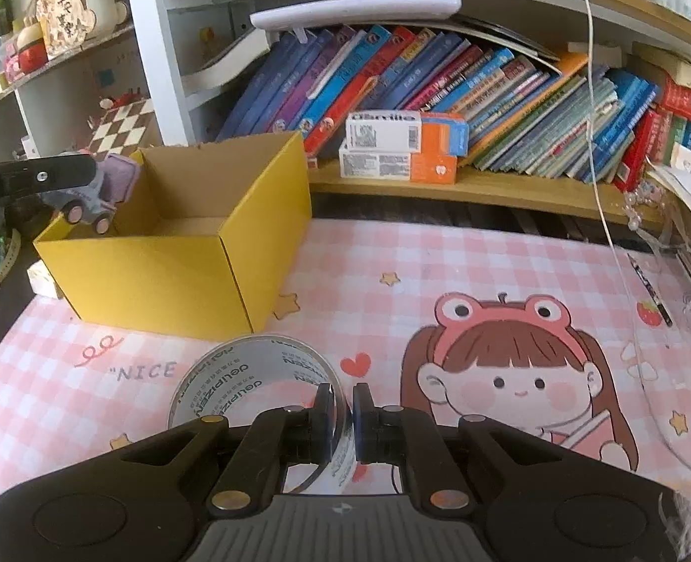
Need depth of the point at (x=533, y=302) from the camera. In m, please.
0.339 metres
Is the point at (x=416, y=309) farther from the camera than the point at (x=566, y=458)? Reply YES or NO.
YES
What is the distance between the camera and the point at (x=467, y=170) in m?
0.474 metres
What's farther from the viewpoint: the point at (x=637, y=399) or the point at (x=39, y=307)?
the point at (x=39, y=307)
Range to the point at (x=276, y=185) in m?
0.337 metres
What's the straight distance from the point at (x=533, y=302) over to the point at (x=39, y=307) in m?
0.609 metres
